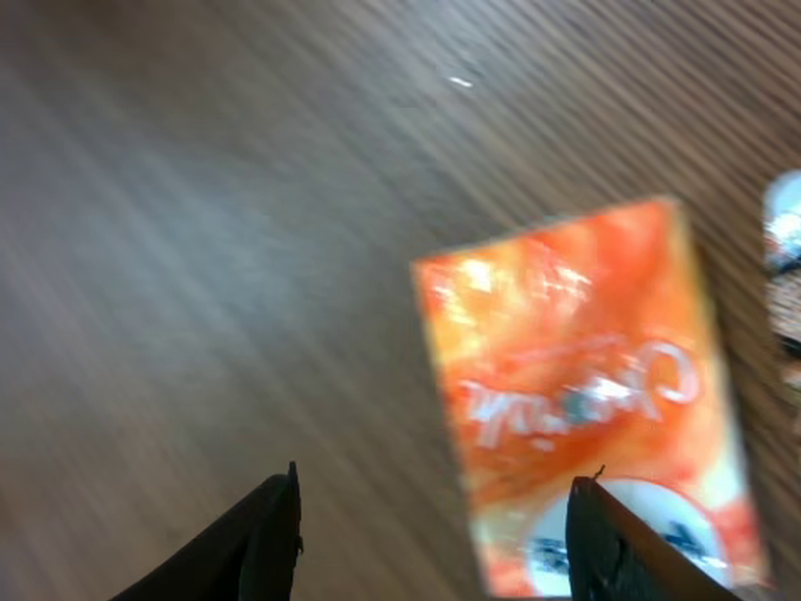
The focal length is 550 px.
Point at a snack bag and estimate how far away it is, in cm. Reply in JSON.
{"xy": [579, 364], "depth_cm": 9.9}
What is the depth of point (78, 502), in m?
0.201
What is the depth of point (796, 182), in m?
0.100
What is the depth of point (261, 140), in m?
0.156
